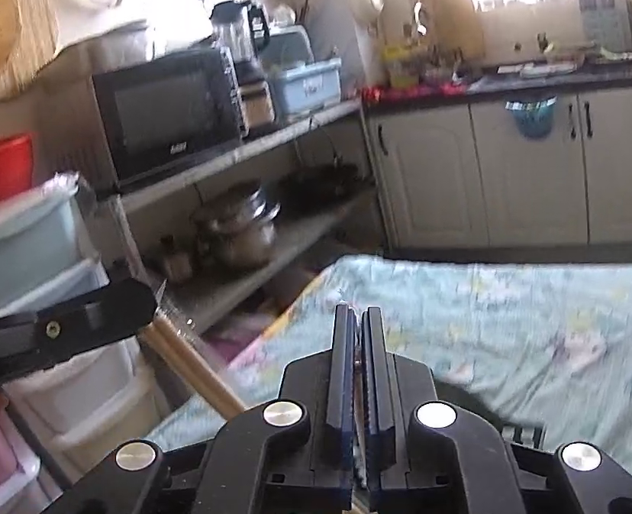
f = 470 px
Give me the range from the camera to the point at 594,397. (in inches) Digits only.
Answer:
16.3
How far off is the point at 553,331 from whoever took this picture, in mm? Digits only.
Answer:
532
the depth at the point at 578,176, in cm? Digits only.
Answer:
147.8
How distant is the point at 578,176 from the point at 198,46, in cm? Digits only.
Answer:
133.5
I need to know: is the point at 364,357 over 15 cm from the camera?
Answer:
nope
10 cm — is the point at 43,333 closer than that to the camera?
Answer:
nope
